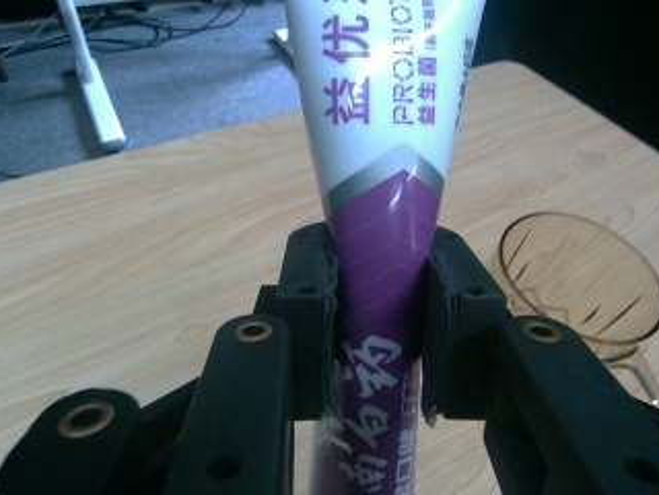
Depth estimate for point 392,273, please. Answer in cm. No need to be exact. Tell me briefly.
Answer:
The z-distance from the camera to point 392,273 is 9cm.
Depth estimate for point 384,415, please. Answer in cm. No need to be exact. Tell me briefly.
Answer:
The z-distance from the camera to point 384,415 is 9cm.
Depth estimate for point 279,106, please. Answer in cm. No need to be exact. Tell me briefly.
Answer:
The z-distance from the camera to point 279,106 is 147cm.
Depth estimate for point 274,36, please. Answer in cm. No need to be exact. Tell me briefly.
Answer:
The z-distance from the camera to point 274,36 is 176cm.
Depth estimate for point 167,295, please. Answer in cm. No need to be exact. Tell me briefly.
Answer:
The z-distance from the camera to point 167,295 is 30cm.
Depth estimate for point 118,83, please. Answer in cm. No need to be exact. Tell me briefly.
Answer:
The z-distance from the camera to point 118,83 is 147cm.
